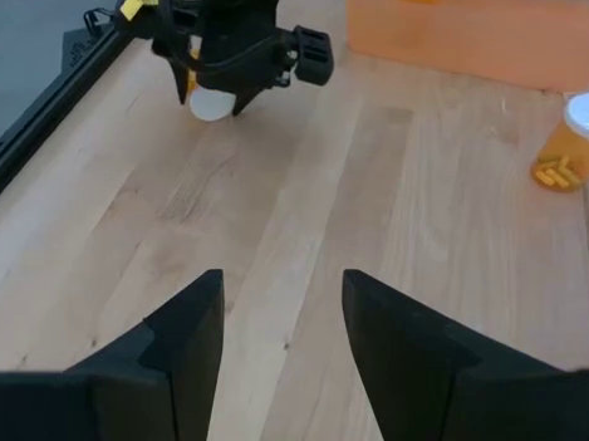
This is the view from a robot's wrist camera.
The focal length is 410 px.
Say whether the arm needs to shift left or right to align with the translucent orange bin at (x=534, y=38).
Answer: Right
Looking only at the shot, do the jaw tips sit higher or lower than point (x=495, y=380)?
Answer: Higher
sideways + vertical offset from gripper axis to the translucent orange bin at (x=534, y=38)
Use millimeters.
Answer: 241 mm right, then 84 mm up
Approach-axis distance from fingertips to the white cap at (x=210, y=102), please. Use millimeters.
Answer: 306 mm
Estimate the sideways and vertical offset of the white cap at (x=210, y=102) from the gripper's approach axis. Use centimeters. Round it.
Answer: 5 cm left, then 3 cm up
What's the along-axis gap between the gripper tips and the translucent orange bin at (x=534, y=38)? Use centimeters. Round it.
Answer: 29 cm
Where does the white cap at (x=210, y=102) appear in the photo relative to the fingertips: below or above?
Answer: Above
